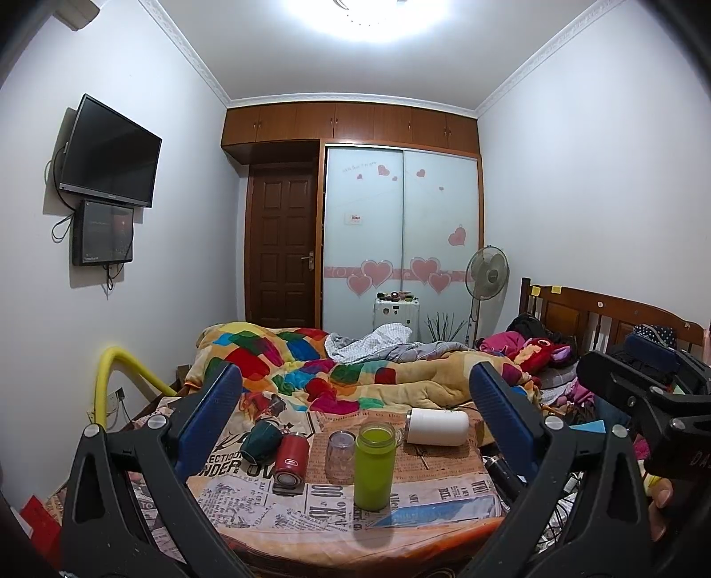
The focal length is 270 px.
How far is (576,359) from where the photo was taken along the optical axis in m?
1.019

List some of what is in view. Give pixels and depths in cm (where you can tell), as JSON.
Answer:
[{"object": "green bottle", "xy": [374, 465], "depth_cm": 33.0}, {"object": "yellow pipe", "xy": [113, 354]}, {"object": "white cup", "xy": [438, 428], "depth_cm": 49.7}, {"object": "clear glass", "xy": [340, 456]}, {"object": "small table", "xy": [285, 529]}, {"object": "red cup", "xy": [291, 458], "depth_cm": 41.9}]

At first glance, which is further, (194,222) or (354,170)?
(354,170)

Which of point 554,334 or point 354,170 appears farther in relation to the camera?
point 354,170

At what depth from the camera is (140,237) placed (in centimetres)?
121.4

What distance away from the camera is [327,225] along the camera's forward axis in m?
2.351

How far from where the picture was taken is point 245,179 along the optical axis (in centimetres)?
282.2

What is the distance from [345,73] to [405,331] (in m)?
2.058

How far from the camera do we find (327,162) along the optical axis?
2279mm

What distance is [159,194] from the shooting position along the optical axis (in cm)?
135.9

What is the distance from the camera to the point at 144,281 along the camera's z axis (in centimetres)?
127.8

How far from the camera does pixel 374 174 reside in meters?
2.308

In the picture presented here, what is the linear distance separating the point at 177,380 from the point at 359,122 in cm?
263.8

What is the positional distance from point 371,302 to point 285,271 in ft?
3.632

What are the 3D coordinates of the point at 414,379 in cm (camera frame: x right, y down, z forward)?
(21.8, 34.2, 95.4)

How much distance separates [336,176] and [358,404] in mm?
2009

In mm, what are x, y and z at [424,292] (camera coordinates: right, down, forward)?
(617, 50, 2421)

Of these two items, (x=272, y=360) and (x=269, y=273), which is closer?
(x=272, y=360)
